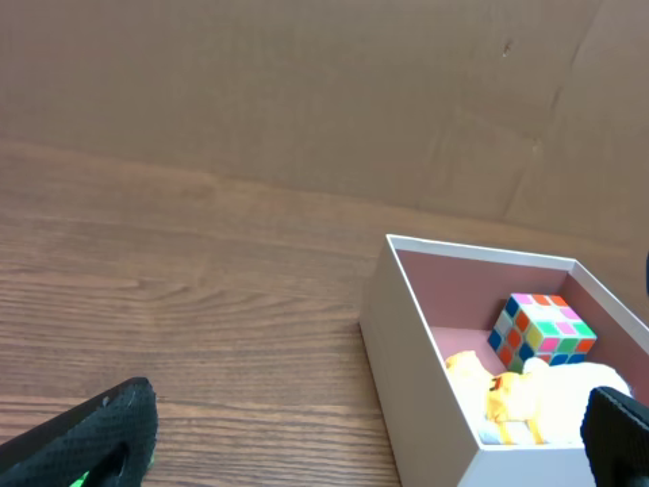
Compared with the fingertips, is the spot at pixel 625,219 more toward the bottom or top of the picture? The spot at pixel 625,219 is closer to the top edge than the fingertips.
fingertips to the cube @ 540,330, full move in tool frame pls The TCP reaches the cube @ 540,330 after a tool-frame translation of 5.4 in to the right, 5.8 in down and 8.6 in forward.
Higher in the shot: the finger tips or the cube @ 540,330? The cube @ 540,330 is higher in the shot.
